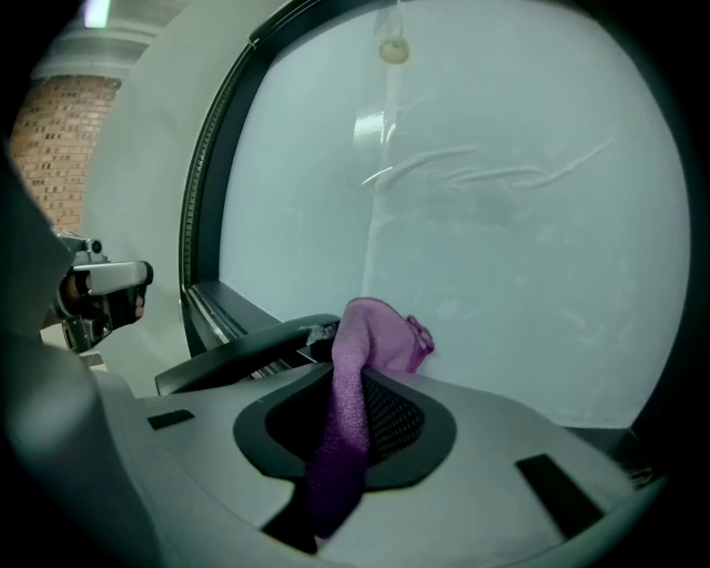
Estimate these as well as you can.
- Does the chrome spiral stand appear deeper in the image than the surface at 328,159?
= Chrome spiral stand not found.
- If I'm looking through this camera, how far away is the surface at 440,174 (inches)? Number only.
= 4.5
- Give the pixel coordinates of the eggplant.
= Not in frame.
- I'm wondering how far the surface at 414,265 is from the surface at 347,203. Report lengths in inches. Number only.
= 3.6
